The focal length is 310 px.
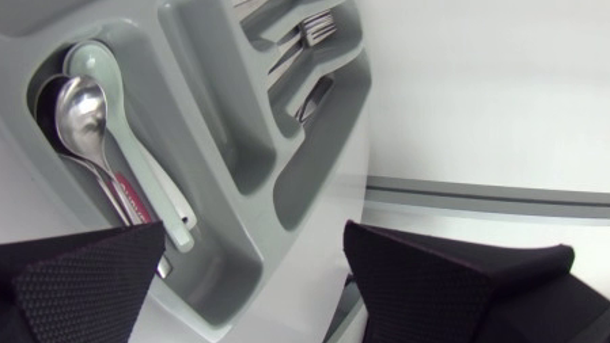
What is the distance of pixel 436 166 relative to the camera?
2.794ft

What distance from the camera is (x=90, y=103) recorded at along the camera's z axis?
10.5cm

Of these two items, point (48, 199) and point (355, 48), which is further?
point (355, 48)

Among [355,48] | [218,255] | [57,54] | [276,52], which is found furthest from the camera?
[355,48]

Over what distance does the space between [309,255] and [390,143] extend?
0.556 meters

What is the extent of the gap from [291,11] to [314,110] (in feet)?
0.395

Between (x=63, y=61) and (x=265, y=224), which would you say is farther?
(x=265, y=224)

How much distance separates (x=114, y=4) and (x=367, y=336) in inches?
42.01

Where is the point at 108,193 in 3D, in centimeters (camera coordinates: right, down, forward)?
(-9.7, 1.2, 13.1)

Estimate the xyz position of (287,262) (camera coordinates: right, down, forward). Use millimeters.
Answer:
(-18, 101, 334)

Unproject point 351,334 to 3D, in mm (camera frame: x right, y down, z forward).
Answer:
(135, 432, 737)

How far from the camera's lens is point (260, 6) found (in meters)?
0.230

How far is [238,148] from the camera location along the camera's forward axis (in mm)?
201

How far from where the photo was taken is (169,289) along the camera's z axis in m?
0.139

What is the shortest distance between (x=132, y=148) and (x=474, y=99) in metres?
0.735

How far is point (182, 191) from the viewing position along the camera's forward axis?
170 millimetres

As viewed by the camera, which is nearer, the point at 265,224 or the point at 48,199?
the point at 48,199

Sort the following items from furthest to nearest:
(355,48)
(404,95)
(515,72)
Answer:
(404,95), (515,72), (355,48)

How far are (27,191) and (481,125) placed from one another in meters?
0.842

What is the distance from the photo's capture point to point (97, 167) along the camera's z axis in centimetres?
12.3

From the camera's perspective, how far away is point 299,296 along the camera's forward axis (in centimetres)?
37.7

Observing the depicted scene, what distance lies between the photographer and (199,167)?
0.495 feet

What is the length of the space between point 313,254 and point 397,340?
1.102ft
